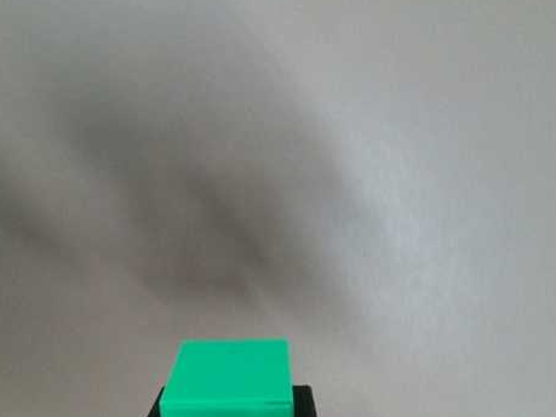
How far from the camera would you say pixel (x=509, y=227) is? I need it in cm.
about 23.1 centimeters
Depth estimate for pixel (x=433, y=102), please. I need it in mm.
about 229 millimeters
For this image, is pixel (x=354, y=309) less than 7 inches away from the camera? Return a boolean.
false
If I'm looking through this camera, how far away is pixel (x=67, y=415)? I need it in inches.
about 9.9 inches
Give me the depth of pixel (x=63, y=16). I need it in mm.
about 235 millimeters
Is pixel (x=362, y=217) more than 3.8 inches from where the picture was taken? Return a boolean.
true
